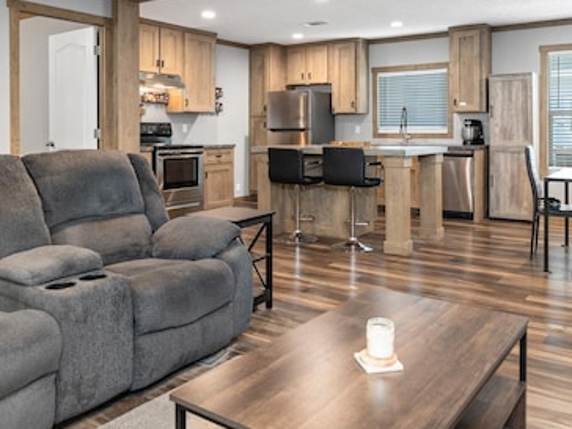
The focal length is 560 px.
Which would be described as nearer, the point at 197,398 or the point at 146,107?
the point at 197,398

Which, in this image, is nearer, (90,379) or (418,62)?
(90,379)

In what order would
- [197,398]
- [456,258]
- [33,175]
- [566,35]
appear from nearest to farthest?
[197,398], [33,175], [456,258], [566,35]

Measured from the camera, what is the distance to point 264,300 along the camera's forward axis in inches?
148

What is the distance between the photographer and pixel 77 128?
5.84m

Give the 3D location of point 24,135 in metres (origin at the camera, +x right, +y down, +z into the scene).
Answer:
(-3.19, -0.96, 6.71)

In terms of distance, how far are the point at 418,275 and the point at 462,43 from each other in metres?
4.06

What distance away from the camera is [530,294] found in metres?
4.06

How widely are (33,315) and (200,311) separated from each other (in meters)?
0.84

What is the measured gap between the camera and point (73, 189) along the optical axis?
305 cm

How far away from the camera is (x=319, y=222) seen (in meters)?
6.21

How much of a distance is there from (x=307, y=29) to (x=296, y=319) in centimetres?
506

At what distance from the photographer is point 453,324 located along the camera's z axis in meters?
2.09

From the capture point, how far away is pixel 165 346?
2.64 metres

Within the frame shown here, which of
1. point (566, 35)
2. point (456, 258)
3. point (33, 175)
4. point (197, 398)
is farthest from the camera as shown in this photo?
point (566, 35)

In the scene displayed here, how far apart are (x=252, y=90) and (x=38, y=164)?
247 inches

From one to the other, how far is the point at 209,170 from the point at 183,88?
3.86 feet

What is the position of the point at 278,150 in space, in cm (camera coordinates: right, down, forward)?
(-7, -68, 576)

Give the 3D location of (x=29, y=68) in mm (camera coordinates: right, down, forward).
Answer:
(-3116, -1776, 6625)

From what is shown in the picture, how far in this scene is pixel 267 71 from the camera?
8715mm

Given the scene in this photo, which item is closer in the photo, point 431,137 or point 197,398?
point 197,398

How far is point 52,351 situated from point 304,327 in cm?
95

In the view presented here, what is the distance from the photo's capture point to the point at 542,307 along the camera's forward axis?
12.4ft
